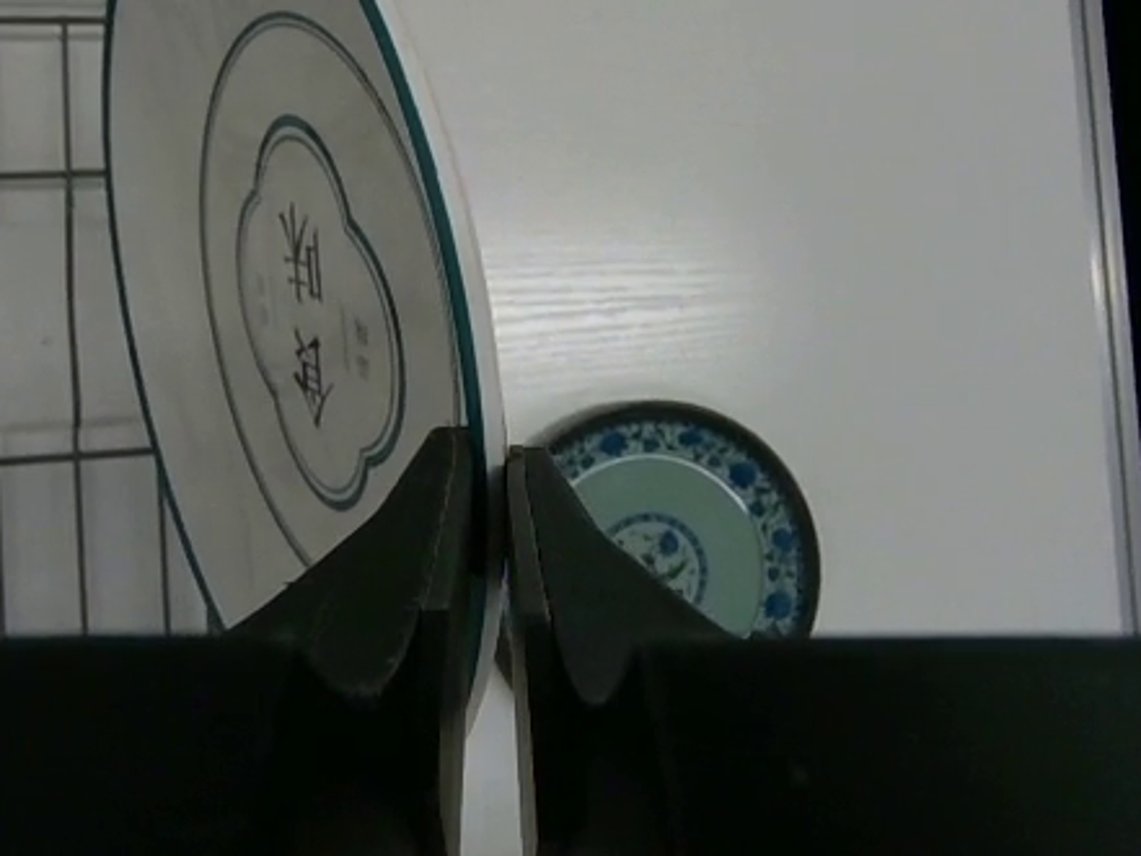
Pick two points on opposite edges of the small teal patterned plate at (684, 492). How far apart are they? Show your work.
True span ≈ 12.9 cm
Edges: (593, 414), (815, 597)
Span in the image = √((815 - 593)² + (597 - 414)²) = 288 px
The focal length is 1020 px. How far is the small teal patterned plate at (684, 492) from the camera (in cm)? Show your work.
Distance = focal length · true span / span in the image = 1020 · 12.9 / 288 = 45.7 cm
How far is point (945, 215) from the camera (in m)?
0.480
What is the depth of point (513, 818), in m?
0.429
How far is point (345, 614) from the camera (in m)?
0.082
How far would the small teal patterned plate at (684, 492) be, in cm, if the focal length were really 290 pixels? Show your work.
Distance = focal length · true span / span in the image = 290 · 12.9 / 288 = 13.0 cm
